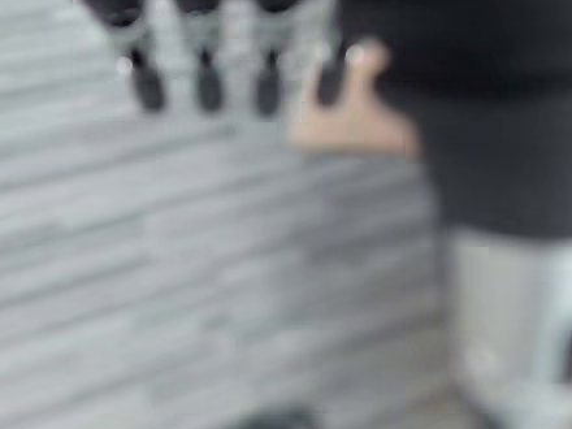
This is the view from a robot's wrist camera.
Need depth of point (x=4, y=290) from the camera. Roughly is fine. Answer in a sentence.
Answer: Relative to the camera, point (x=4, y=290) sits at a depth of 0.51 meters.
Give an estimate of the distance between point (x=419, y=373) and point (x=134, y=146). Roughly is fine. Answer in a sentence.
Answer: The estimated distance from point (x=134, y=146) to point (x=419, y=373) is 0.55 meters.
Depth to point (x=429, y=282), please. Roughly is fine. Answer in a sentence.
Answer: The depth of point (x=429, y=282) is 0.63 meters.
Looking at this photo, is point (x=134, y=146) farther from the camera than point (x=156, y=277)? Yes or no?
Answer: Yes
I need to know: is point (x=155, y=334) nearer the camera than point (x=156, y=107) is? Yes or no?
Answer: No
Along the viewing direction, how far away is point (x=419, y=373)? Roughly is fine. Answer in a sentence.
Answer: Point (x=419, y=373) lies at roughly 0.55 meters from the camera.
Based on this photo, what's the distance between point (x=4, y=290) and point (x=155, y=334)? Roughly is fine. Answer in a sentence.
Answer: The actual distance between point (x=4, y=290) and point (x=155, y=334) is close to 0.21 meters.
